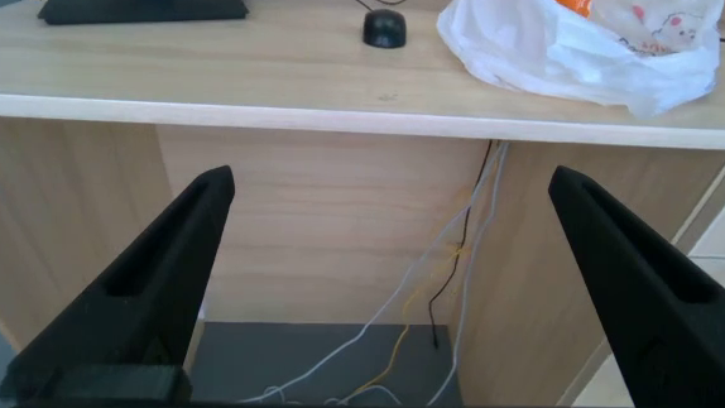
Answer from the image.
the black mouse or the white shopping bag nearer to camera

white shopping bag

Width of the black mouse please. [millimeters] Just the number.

50

